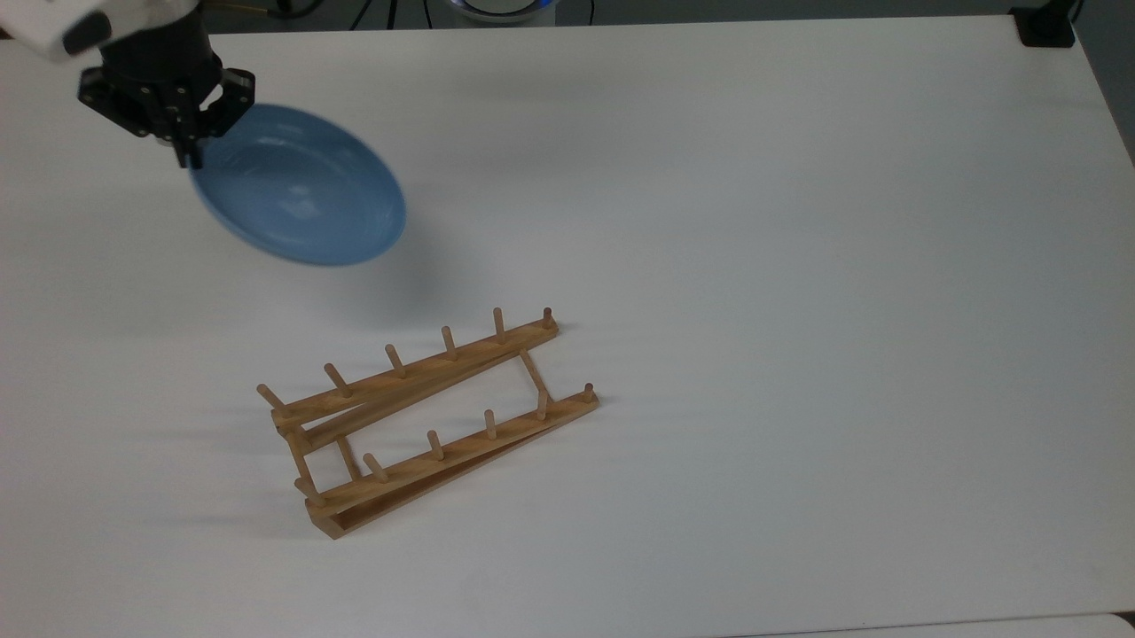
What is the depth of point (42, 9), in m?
0.473
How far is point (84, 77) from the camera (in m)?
0.599
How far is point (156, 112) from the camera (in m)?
0.617
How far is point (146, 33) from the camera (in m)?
0.531
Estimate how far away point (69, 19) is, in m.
0.474
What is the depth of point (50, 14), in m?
0.473
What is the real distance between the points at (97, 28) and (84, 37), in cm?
0.9
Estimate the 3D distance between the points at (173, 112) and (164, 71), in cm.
10.0
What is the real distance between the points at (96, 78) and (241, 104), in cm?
10.1
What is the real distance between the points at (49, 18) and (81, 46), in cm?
2.3
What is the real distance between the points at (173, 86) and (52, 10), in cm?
13.0
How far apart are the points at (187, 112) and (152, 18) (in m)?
0.116
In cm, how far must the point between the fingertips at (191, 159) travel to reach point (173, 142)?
3.7
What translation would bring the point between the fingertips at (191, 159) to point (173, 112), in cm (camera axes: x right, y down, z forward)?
0.4, -3.0, -4.1
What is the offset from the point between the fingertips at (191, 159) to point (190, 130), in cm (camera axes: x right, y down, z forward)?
2.1, -1.4, -4.7
